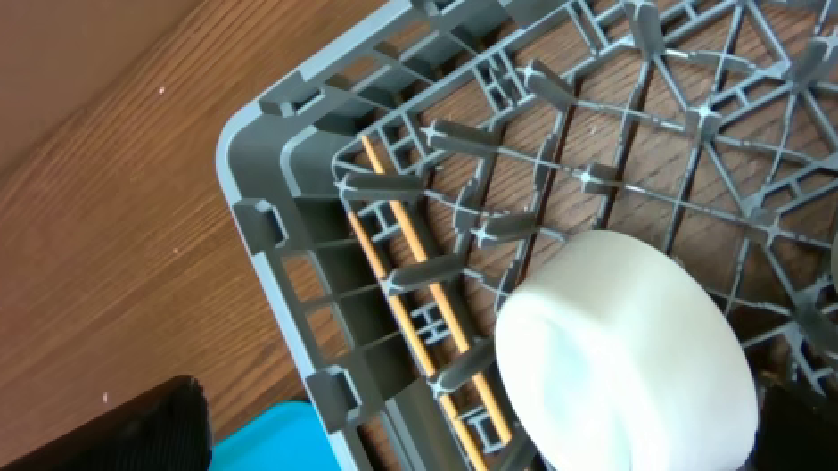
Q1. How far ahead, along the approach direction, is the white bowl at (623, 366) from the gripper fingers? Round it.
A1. ~0.09m

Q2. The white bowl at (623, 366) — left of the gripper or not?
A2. no

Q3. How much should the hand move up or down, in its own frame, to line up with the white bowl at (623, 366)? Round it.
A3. down 0.07m

